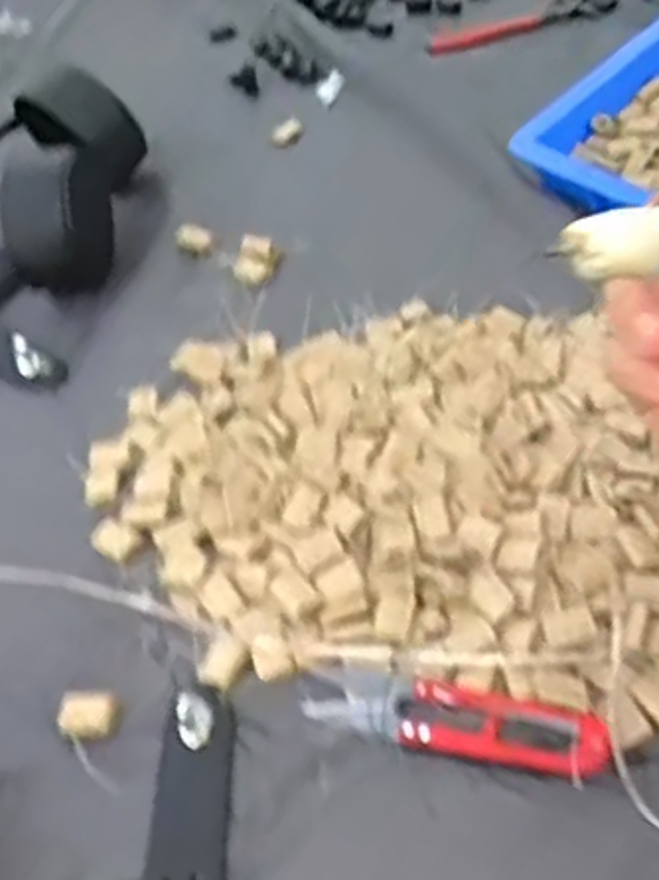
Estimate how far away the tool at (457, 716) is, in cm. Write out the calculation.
Opposite edges: (303, 700), (613, 759)
Real span across the line of sight ~ 11.8 cm
Span in the image = sqrt((613 - 303)**2 + (759 - 700)**2) = 316 px
Focal length ~ 1100 px
Depth = focal length * real span / span in the image = 1100 * 11.8 / 316 = 41.1 cm
